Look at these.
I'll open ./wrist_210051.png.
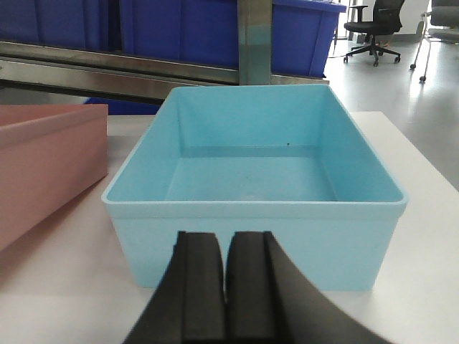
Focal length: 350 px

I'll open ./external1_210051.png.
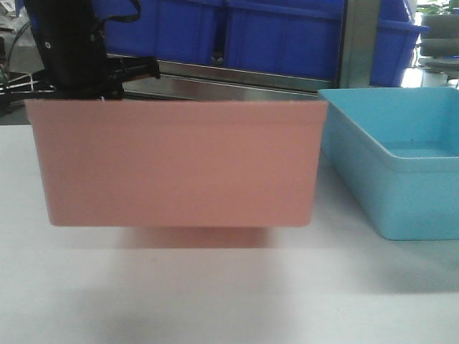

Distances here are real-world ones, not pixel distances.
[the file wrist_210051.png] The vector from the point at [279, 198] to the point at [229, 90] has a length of 19.2 cm.
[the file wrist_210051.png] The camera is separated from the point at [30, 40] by 75.8 cm.
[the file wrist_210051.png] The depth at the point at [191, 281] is 9.2 cm.
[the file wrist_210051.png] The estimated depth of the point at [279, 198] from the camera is 46.0 cm.
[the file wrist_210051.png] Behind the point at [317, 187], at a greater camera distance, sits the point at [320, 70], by 31.5 cm.
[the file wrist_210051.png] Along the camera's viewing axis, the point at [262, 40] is 69.2 cm out.
